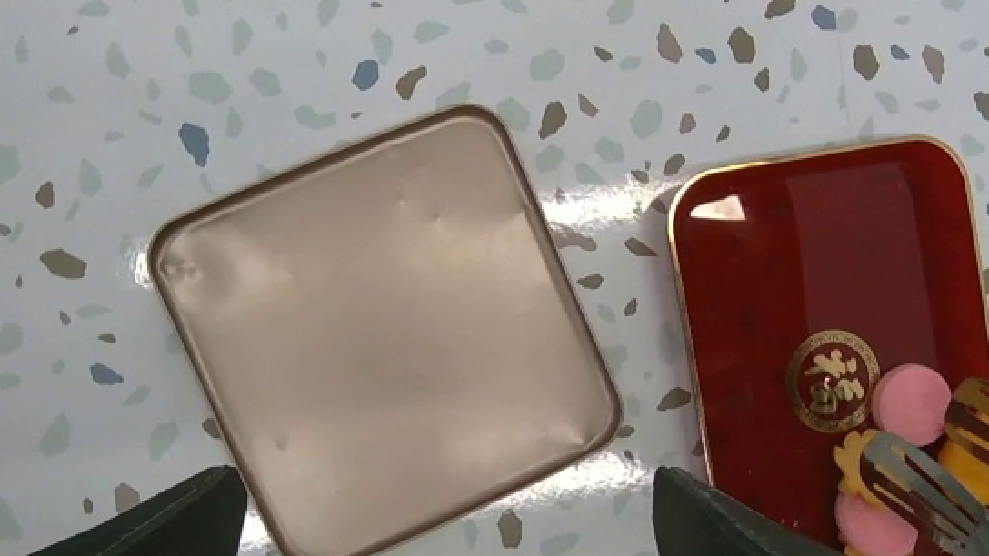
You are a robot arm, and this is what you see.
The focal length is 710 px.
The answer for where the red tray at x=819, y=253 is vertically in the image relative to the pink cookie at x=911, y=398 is up.
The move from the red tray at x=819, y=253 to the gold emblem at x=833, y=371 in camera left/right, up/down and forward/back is 0.3 in right, 2.5 in down and 0.1 in forward.
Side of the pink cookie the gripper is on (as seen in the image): left
